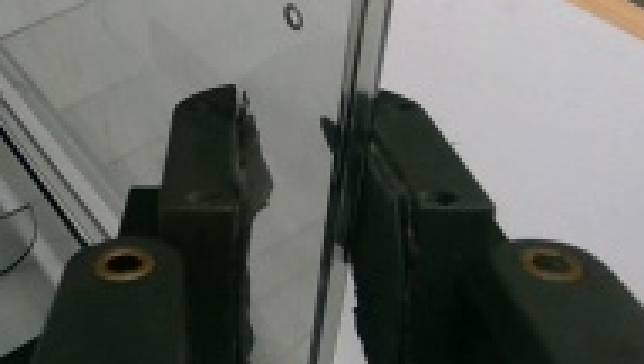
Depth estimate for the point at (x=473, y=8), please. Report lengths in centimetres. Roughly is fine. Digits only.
37
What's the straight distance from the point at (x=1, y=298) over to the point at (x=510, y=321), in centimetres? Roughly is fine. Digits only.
20
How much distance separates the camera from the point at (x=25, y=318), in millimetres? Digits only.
223
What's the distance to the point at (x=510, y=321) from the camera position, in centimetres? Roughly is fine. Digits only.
7
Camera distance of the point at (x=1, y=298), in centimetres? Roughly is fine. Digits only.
23
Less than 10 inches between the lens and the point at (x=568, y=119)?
No.
